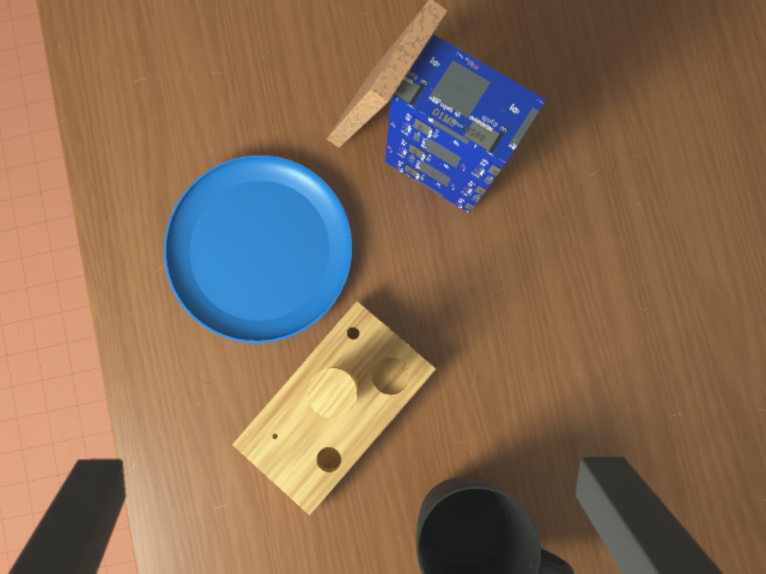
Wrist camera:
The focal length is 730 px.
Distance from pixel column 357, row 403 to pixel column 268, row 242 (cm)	14 cm
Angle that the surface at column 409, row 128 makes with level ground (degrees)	90 deg
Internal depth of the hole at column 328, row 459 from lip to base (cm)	2 cm
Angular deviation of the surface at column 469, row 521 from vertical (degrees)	90 deg
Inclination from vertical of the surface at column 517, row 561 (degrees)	5 deg
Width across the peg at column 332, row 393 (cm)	3 cm
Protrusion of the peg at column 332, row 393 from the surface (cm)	7 cm
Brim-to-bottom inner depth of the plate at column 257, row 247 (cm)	1 cm
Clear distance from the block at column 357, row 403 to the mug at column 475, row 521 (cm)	5 cm
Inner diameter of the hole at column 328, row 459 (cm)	2 cm
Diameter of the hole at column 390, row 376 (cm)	3 cm
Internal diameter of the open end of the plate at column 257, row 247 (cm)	14 cm
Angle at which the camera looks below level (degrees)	84 deg
